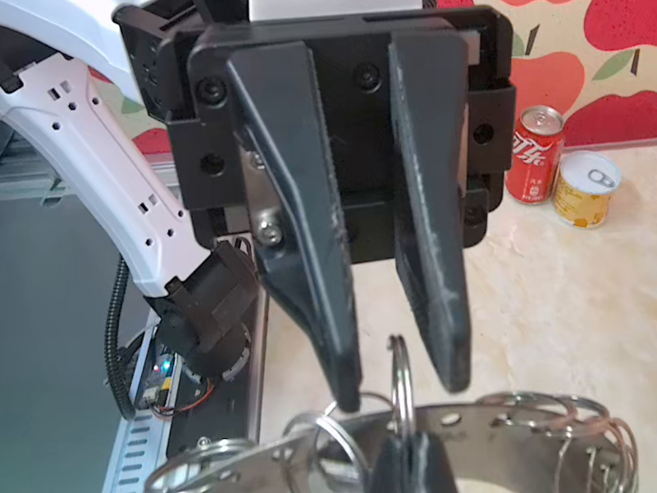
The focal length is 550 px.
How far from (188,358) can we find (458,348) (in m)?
0.496

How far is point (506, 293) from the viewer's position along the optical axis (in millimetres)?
637

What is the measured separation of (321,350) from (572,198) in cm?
64.0

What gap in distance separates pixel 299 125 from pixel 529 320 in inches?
21.86

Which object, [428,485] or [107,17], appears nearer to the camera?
[428,485]

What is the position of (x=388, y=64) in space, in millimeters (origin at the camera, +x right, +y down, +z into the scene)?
(17, -46, 143)

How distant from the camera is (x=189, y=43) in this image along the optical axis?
15.8 cm

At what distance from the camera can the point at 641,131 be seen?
0.822 m

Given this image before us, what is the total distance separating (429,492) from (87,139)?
429 mm

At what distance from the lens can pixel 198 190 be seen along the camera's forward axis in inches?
6.86

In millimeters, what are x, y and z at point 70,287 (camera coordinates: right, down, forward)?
(-295, 38, 712)

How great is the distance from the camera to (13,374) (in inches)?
25.56

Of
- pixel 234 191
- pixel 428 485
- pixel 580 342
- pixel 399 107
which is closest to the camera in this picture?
pixel 428 485

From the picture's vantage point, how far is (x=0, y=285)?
2.380 ft

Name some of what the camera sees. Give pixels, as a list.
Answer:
- keyring [245, 479]
- wire ring [401, 409]

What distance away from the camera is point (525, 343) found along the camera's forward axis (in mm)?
597

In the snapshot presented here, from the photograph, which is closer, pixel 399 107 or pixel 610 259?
pixel 399 107

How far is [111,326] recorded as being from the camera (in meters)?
0.525
